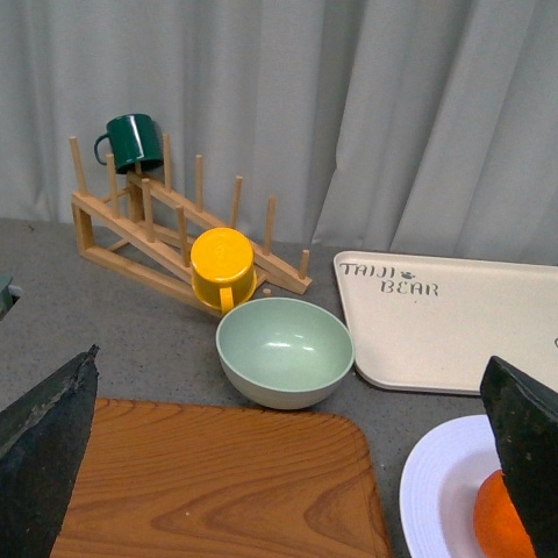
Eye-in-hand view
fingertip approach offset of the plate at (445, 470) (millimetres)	178
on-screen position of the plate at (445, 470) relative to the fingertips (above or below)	below
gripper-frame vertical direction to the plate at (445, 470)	down
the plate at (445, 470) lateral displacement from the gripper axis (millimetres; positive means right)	+160
